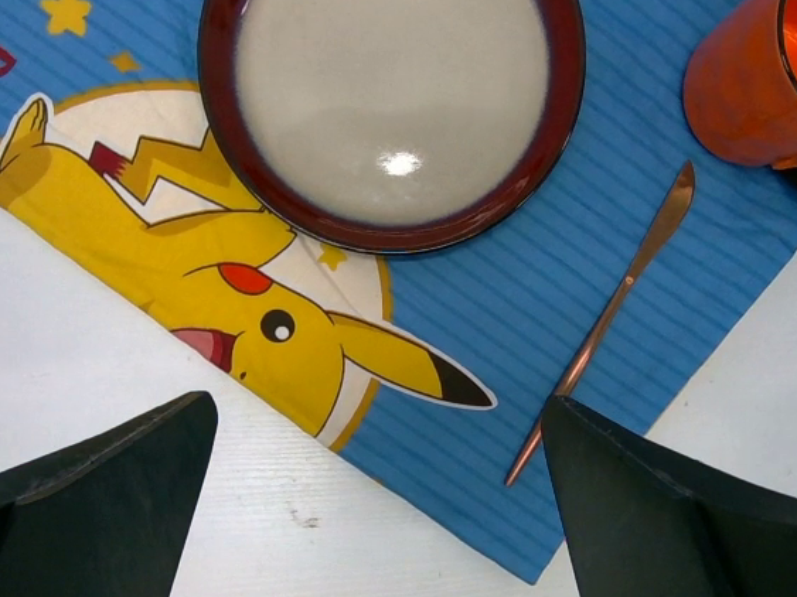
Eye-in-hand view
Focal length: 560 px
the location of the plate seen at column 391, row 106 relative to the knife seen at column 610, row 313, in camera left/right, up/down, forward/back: 125 mm left, 112 mm up and 15 mm back
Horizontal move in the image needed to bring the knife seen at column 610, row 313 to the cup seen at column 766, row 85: right.
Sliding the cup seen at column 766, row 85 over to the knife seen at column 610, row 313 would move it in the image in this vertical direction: down.
